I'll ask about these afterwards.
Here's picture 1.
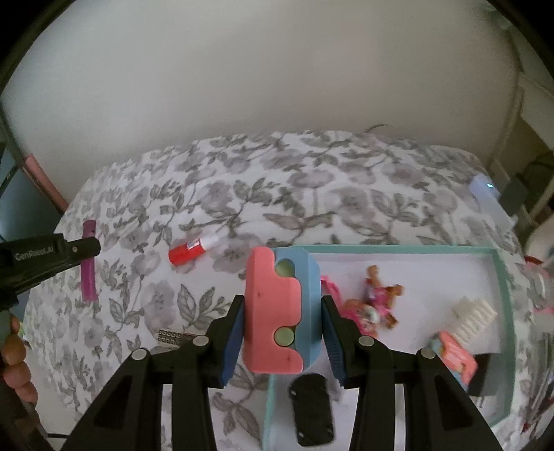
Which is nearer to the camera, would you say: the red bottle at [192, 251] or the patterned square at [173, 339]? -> the patterned square
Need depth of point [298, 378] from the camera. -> 163 mm
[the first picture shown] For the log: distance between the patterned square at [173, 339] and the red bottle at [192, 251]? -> 117 mm
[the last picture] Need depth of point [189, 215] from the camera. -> 325 mm
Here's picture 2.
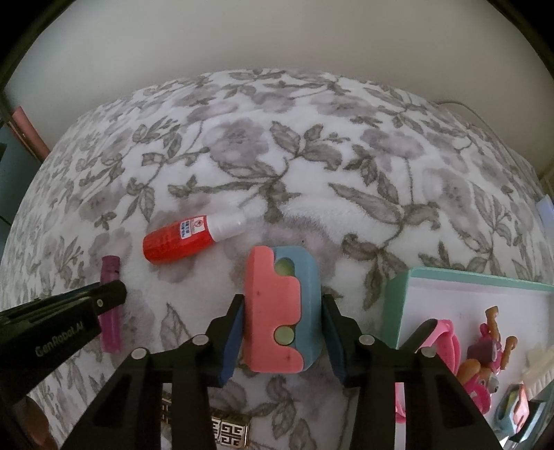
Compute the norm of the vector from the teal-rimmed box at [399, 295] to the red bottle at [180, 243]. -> 135 mm
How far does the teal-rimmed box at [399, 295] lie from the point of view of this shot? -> 100 mm
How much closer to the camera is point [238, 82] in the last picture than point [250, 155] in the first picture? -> 139 mm
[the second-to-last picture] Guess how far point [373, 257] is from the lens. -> 230 mm
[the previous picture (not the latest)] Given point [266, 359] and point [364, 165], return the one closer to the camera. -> point [266, 359]
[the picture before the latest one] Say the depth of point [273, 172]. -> 345 mm
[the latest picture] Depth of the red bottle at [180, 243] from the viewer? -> 129 mm
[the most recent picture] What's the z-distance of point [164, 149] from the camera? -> 195 mm
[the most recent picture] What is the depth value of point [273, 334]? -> 103 mm
